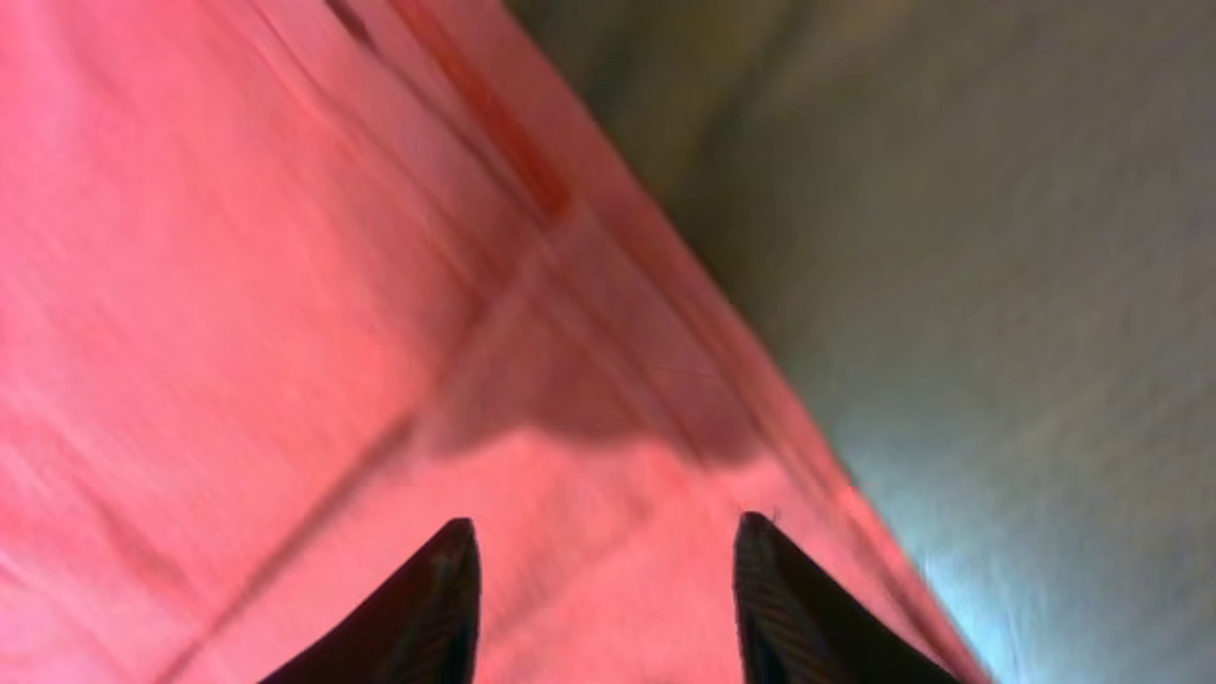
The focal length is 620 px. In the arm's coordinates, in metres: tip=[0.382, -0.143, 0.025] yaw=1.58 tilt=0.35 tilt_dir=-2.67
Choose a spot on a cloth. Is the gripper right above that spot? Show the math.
Cloth: at (369, 323)
Where the gripper would land: (628, 488)
Offset right in the image ≈ -0.057 m
Offset up in the image ≈ 0.033 m
Image right, in the arm's axes = (cos(yaw), sin(yaw)) = (cos(1.58), sin(1.58)) = (-0.009, 1.000)
Image up, in the arm's axes = (-sin(yaw), cos(yaw)) = (-1.000, -0.009)
Move = offset right × image right + offset up × image up = -0.057 × (-0.009, 1.000) + 0.033 × (-1.000, -0.009) = (-0.032, -0.057) m
Target = tip + move = (0.382, -0.143) + (-0.032, -0.057) = (0.350, -0.200) m
Length of the move = √((-0.032)² + (-0.057)²) = 0.065 m
Lined up (within 0.02 m)? 0.065 ≥ 0.02, so no
